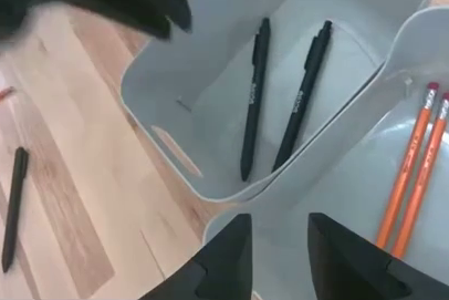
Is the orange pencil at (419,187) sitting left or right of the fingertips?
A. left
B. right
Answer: B
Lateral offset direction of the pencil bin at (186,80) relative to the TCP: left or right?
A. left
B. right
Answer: A
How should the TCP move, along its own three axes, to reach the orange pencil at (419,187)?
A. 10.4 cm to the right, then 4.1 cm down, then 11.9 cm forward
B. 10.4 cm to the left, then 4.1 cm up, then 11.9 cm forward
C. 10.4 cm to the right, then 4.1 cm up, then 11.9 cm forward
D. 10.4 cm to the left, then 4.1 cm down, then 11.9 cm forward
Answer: A
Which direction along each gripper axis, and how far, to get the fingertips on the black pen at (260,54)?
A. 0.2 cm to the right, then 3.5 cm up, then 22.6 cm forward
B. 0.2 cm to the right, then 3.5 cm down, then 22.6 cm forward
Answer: A
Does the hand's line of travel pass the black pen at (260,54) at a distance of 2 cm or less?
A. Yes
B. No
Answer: B
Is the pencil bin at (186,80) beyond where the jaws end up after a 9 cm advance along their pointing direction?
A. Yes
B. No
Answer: A
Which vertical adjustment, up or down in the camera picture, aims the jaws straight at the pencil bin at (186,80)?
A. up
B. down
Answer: A
